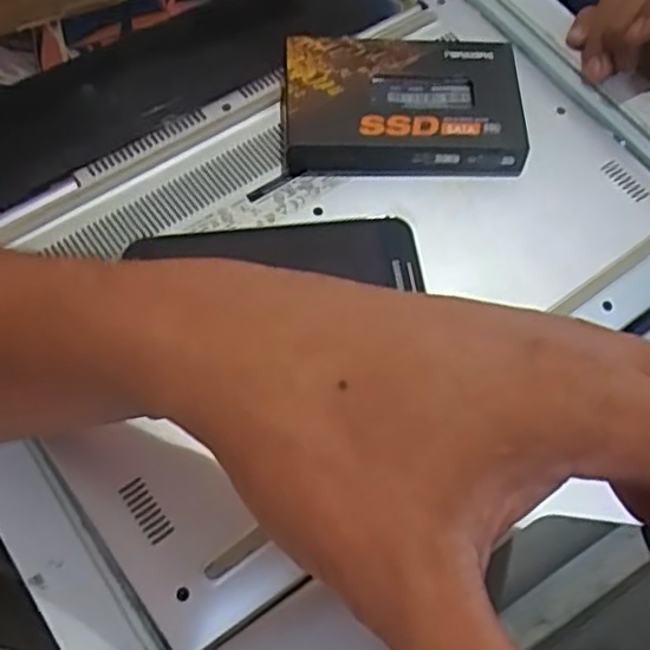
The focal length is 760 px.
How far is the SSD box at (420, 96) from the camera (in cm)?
37.1
